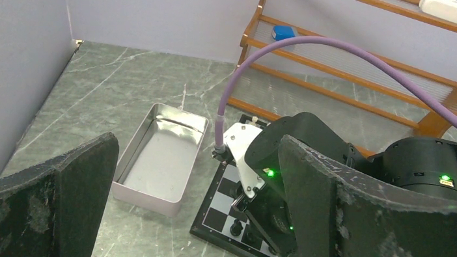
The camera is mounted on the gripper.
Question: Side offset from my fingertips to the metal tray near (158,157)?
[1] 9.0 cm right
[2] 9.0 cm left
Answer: [2]

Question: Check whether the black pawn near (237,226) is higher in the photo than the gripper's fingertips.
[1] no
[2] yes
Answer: [1]

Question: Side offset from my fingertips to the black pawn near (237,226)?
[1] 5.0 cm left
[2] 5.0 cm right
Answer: [2]

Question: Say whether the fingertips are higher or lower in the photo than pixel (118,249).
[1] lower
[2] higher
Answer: [2]

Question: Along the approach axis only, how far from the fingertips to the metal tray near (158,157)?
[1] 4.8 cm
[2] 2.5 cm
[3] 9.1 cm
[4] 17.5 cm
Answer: [4]

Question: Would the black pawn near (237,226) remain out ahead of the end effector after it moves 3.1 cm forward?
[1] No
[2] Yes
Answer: [2]

